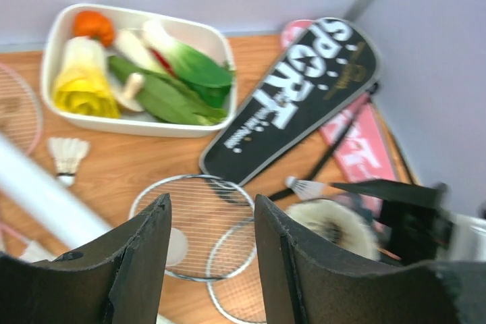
the white tube at (x=18, y=175) lateral side vs the fingertips: left
the tray at (x=127, y=125) offset from the fingertips along pointing direction: 30.1 centimeters
the white tube at (x=18, y=175) depth estimate: 44.2 centimeters
the tray at (x=127, y=125) L/R of the jaws: left
